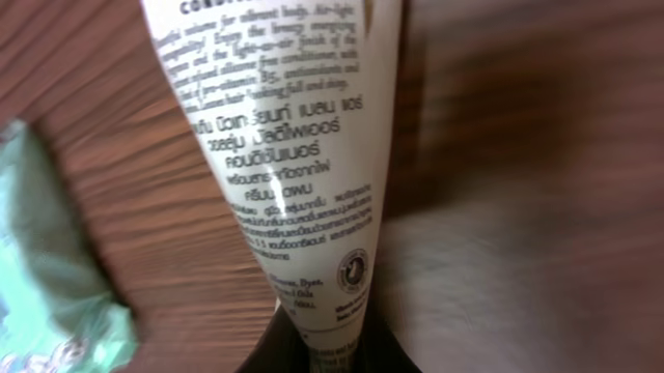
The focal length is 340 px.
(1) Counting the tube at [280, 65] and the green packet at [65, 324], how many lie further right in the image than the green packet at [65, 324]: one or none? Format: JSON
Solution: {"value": "one"}
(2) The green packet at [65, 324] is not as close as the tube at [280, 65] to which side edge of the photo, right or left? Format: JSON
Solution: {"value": "right"}
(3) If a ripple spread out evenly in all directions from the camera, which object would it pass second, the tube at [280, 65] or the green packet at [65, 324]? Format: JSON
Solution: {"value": "the green packet"}
